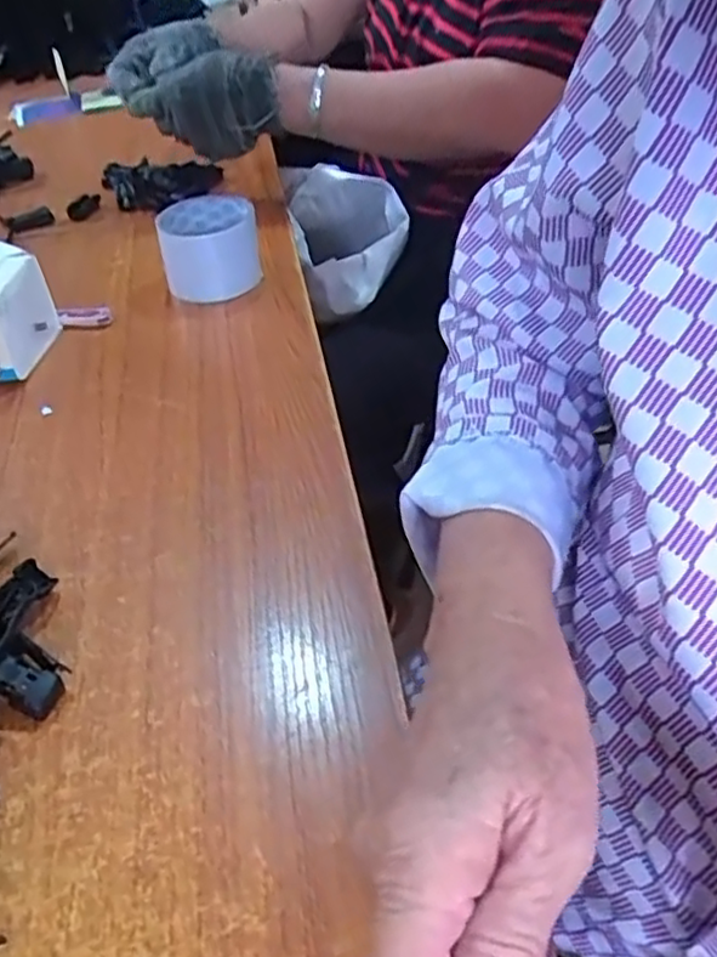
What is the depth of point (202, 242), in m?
0.634
